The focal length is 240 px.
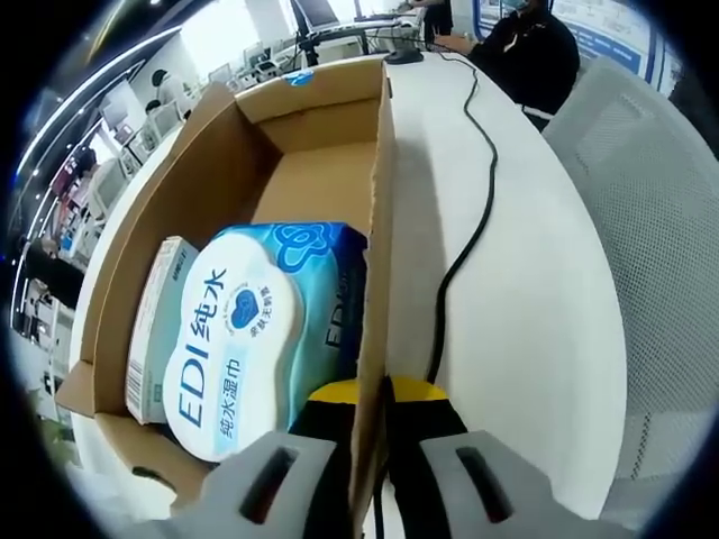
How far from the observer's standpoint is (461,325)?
127mm

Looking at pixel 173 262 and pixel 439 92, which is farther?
pixel 439 92

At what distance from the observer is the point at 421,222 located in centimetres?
16.2

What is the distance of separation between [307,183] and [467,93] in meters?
0.28

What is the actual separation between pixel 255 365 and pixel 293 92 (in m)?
0.22

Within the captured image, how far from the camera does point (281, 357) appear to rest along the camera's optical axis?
0.07 m

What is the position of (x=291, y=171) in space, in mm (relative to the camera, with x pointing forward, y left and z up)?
(212, 83, 103)

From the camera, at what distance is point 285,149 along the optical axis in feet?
0.73

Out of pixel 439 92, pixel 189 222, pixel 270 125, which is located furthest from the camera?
pixel 439 92

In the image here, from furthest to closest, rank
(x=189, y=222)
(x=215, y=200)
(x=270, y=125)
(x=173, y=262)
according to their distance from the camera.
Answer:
(x=270, y=125)
(x=215, y=200)
(x=189, y=222)
(x=173, y=262)

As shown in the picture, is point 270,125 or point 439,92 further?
point 439,92

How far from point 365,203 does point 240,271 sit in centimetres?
11.2

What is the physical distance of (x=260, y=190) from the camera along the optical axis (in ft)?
0.68

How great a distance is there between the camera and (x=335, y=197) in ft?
0.60

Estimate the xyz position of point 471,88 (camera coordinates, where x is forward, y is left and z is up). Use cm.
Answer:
(27.3, -15.8, 30.2)

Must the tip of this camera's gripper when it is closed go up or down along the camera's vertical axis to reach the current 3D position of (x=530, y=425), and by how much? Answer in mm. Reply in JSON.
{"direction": "down", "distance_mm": 36}

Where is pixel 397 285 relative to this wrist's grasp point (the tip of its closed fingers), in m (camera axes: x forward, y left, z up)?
(0.019, -0.017, 0.043)

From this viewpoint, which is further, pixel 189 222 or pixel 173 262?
pixel 189 222

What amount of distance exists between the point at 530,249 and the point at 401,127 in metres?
0.18

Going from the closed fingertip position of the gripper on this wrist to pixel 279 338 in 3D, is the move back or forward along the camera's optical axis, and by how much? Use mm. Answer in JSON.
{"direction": "back", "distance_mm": 47}

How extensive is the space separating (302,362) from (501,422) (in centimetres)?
11.0

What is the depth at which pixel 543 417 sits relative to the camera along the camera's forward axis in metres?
0.09

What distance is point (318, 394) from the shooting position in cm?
8.0

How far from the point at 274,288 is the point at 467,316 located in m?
0.10

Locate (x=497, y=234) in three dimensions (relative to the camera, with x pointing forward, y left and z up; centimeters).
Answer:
(14.9, -8.6, 2.8)

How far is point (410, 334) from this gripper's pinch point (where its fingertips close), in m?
0.03

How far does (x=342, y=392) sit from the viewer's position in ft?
0.27
